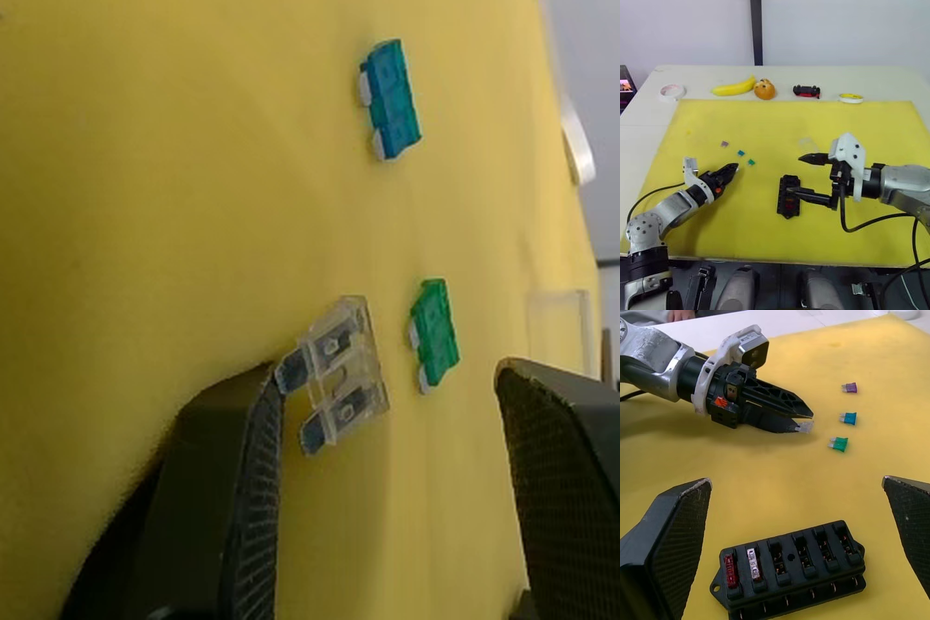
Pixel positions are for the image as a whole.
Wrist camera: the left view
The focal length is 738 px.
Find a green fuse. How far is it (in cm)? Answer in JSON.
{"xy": [431, 332], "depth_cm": 14.4}
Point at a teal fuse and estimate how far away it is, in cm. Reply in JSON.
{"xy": [387, 97], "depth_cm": 13.2}
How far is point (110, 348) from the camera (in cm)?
6.6
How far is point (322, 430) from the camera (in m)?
0.10
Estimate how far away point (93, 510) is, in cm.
6.4
